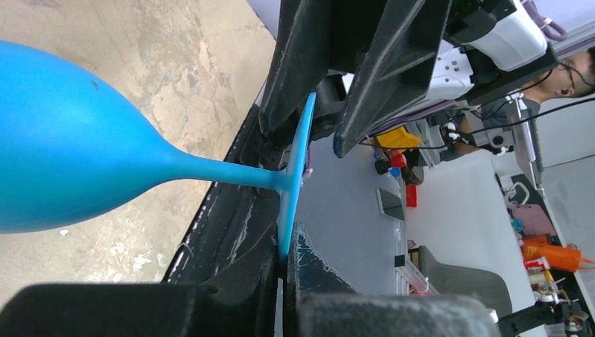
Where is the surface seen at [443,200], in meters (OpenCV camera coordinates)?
(1.374, 0.297, 2.960)

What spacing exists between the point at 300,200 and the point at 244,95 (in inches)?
7.64

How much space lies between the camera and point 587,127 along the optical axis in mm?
2394

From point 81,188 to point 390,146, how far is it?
82.7cm

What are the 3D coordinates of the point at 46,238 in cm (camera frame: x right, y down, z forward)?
(-20.0, 5.6, 25.7)

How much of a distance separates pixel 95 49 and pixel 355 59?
296mm

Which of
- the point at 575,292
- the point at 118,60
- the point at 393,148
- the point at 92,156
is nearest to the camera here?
the point at 92,156

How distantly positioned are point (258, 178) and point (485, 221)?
115.58 inches

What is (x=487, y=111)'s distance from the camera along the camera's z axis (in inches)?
29.49

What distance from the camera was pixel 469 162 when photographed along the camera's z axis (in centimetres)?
307.3

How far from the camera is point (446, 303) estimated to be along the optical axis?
1.28 inches

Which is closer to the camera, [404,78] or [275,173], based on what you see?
[275,173]

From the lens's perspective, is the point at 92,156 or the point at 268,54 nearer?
the point at 92,156

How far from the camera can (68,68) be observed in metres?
0.121

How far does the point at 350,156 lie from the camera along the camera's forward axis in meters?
0.755

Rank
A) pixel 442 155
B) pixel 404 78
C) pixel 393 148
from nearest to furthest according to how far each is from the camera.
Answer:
pixel 404 78 → pixel 393 148 → pixel 442 155

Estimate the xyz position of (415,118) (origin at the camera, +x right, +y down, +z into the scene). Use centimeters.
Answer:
(28.1, -11.7, 75.1)

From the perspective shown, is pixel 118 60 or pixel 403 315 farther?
pixel 118 60

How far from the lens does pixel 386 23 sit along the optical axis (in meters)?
0.134

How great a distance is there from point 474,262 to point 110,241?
8.819ft

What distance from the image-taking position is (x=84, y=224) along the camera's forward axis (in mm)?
281

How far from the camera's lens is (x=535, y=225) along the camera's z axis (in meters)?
2.406
